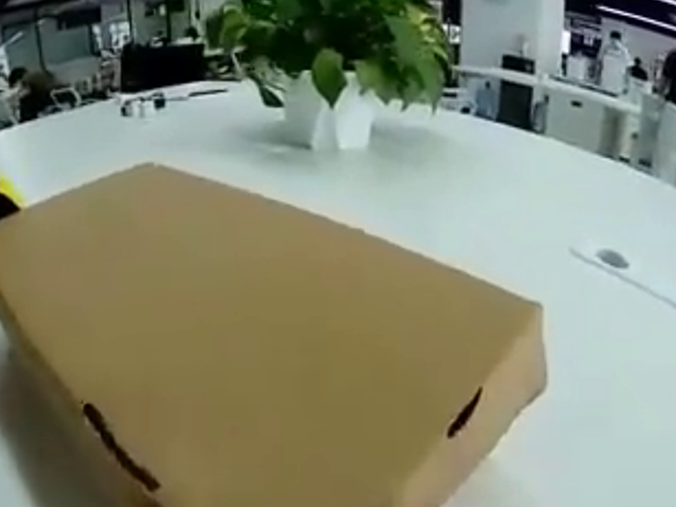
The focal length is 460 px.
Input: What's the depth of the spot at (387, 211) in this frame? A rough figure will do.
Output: It's about 50 cm away.
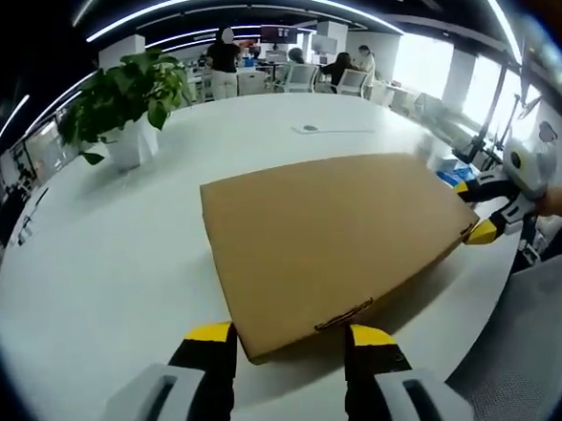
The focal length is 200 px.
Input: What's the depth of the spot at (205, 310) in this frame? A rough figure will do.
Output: It's about 18 cm away.
